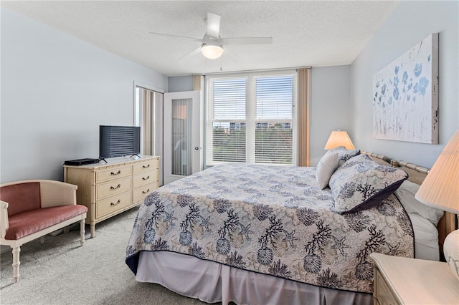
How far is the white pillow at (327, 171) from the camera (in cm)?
217.4
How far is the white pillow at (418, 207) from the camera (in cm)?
146.9
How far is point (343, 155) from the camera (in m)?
2.299
